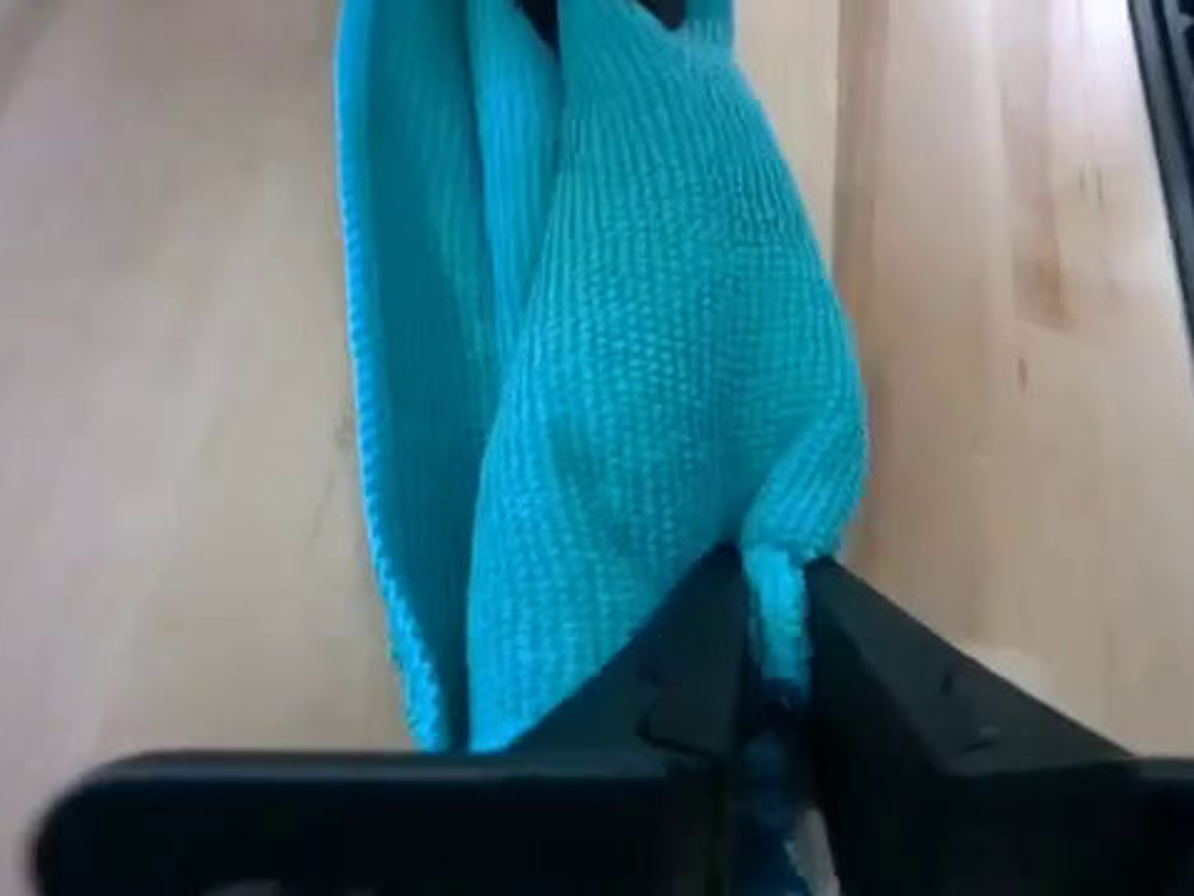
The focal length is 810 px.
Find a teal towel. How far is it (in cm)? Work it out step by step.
Pixel: (610, 384)
Opposite edges: (356, 380), (849, 339)
Span in the image = √((849 - 356)² + (380 - 339)²) = 495 px
Physical span ≈ 6.8 cm
Depth = focal length × physical span / span in the image = 810 × 6.8 / 495 = 11.1 cm
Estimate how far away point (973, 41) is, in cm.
16.8
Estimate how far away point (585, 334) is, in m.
0.108
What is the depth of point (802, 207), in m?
0.124
